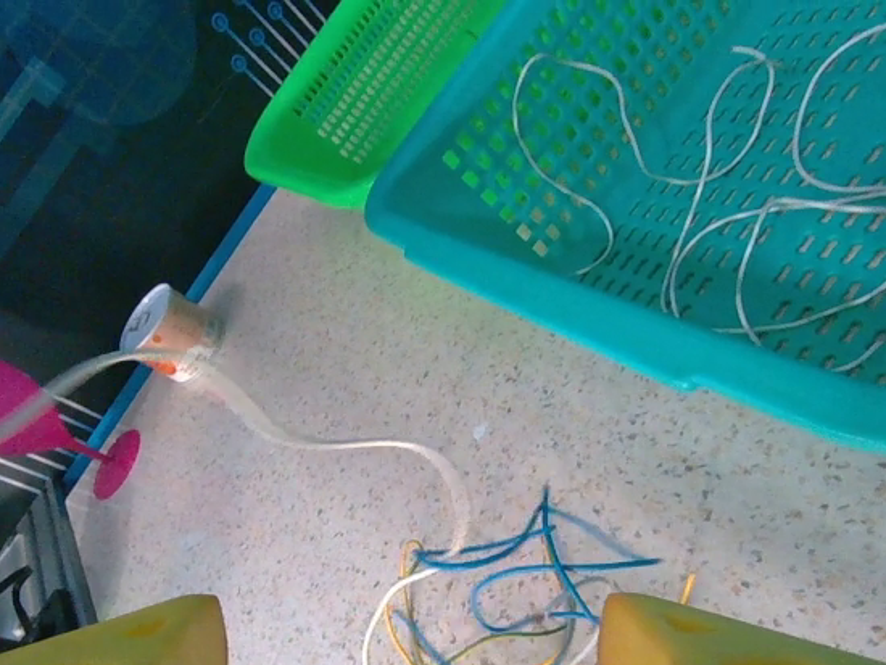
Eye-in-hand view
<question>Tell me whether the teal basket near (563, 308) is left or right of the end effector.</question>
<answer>right</answer>
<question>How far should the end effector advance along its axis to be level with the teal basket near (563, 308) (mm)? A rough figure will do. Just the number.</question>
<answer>109</answer>
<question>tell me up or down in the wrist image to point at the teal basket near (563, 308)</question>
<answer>up</answer>
